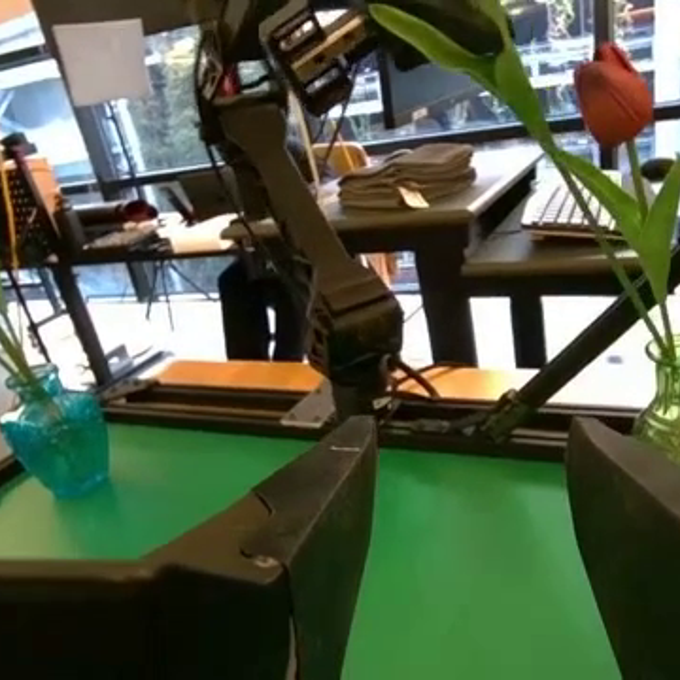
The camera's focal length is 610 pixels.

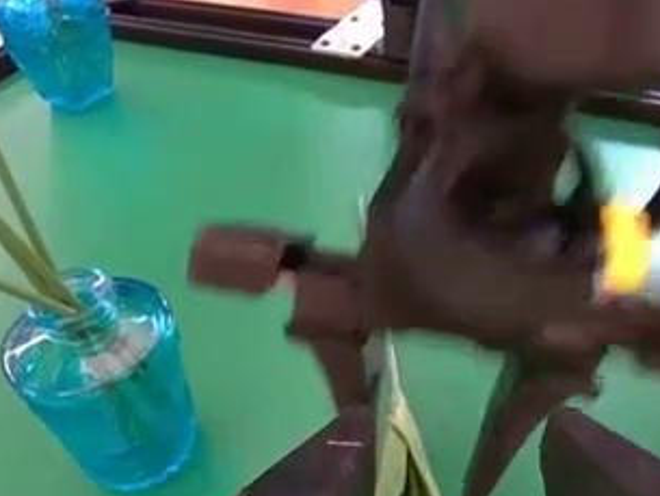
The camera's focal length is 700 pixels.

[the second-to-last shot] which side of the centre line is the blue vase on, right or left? left
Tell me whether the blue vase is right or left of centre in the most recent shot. left
